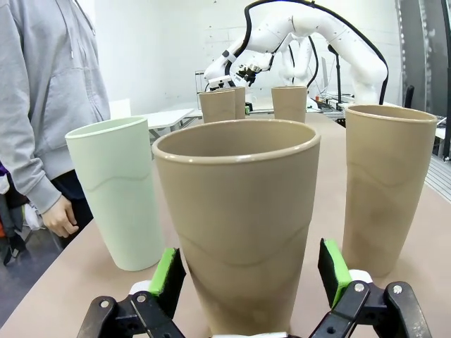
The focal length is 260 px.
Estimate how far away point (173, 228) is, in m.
0.346
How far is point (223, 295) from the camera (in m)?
0.127
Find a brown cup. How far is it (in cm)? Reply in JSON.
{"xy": [238, 179], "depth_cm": 9.4}
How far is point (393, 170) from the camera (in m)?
0.162
